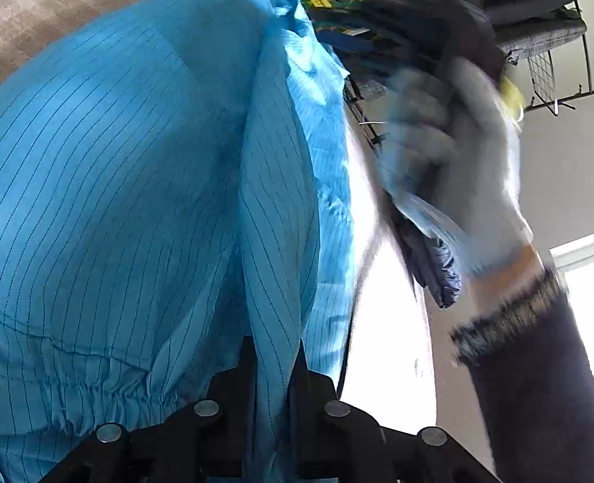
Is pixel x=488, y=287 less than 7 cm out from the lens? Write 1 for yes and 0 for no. 0
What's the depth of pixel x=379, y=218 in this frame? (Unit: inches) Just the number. 20.2
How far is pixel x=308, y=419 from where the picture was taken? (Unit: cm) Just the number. 7.6
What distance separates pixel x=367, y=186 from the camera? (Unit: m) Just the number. 0.514
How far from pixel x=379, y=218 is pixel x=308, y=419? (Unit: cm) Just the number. 46.5
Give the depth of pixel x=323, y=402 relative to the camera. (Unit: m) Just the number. 0.083
